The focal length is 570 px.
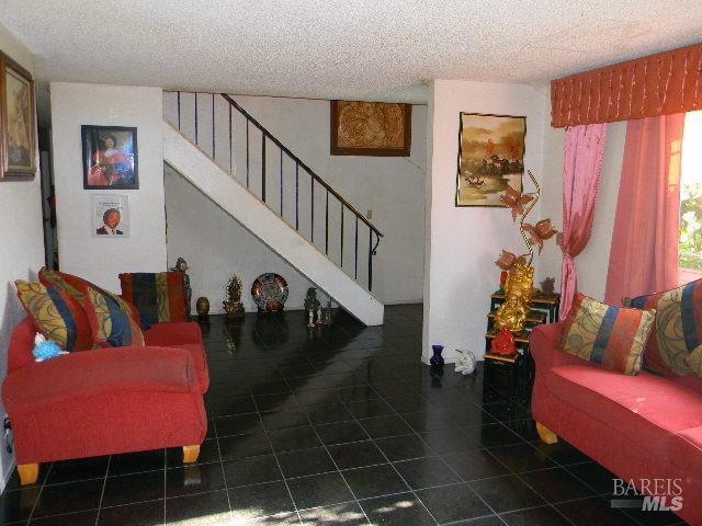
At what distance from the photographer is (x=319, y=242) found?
7.16 meters

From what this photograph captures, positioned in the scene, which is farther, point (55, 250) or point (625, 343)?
point (55, 250)

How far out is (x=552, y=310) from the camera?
457 cm

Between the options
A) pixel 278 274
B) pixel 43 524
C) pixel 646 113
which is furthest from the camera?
pixel 278 274

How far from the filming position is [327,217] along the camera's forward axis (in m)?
6.60

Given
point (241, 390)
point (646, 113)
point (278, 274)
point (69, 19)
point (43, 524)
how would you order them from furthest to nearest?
point (278, 274) > point (241, 390) > point (646, 113) > point (69, 19) > point (43, 524)

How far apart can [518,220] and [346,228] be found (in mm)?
2630

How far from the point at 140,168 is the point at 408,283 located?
3732mm

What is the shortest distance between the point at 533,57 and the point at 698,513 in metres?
2.86

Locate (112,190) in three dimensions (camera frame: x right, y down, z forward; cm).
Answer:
(-216, -66, 513)

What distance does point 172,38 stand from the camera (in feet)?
11.4

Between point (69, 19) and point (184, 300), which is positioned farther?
point (184, 300)

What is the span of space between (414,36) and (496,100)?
171 cm

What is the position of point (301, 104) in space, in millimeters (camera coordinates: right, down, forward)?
(-602, -1911, 6844)

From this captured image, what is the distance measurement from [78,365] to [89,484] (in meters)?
0.63

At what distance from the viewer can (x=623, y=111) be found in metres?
3.82

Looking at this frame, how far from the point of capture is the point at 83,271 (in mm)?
5160

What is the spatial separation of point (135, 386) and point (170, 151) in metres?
2.96

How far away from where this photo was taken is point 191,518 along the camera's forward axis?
2.66 meters

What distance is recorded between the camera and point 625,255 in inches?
156

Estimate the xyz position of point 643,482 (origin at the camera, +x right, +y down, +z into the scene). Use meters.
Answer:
(1.38, 1.04, 2.69)

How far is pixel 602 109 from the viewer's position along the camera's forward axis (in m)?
4.02
